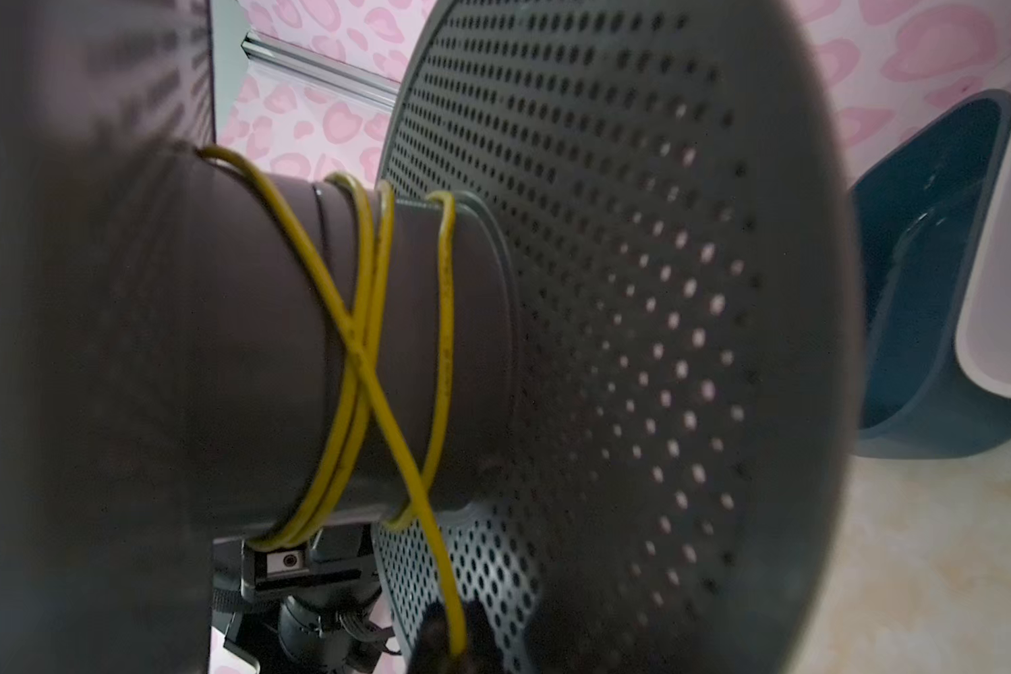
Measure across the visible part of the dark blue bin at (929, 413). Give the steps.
True span ≈ 24.2 cm
Edge pixels: (942, 115), (946, 456)
Apparent span = sqrt((946 - 942)^2 + (456 - 115)^2) = 341 px
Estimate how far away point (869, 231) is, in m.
0.422
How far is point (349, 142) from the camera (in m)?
0.792
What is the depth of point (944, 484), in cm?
30.5
